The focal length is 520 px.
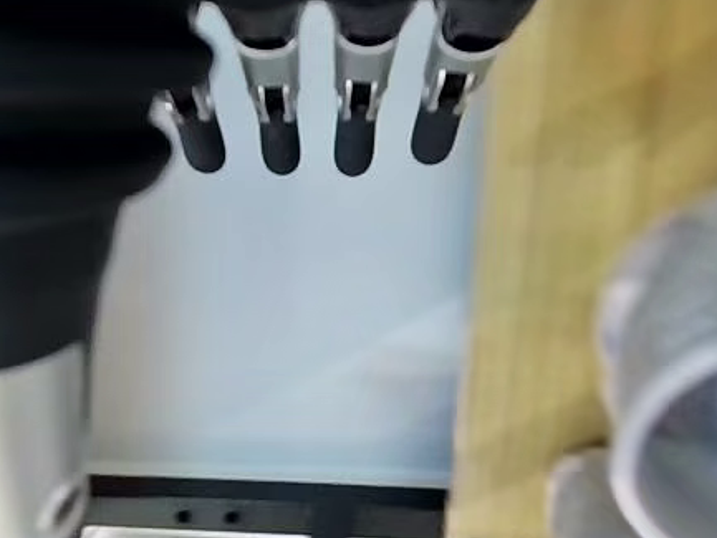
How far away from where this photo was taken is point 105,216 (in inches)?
2.33

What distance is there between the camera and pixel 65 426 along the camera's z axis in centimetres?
6.9

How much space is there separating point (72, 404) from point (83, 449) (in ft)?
0.036

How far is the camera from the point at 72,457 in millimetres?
73

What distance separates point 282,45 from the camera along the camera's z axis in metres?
0.126

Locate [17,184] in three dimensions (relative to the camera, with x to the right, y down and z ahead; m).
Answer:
(-0.033, -0.008, 0.049)

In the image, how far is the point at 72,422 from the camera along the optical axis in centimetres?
7.0

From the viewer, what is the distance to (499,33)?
0.321ft

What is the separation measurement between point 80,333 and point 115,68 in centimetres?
3.4

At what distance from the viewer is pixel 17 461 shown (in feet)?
0.215

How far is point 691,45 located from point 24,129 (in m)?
0.220

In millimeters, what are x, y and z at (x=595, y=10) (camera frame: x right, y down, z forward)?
(85, -94, 194)

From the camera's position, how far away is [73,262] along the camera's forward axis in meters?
0.059

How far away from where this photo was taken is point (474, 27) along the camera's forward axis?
94mm

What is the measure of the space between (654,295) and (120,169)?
200 mm

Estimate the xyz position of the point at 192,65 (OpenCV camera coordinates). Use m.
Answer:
(-0.018, -0.023, 0.057)
